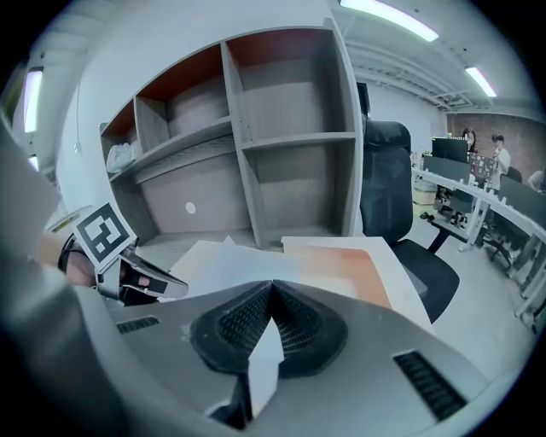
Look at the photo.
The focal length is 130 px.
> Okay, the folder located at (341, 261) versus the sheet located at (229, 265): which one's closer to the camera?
The folder.
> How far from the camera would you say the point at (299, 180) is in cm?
39.7 cm.
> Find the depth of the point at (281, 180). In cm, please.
40.2 cm.
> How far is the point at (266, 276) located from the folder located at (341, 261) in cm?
17.6 cm.
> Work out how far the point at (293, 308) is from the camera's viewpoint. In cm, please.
7.8 cm.
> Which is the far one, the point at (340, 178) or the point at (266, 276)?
The point at (340, 178).
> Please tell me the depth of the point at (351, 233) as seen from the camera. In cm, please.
31.5 cm.
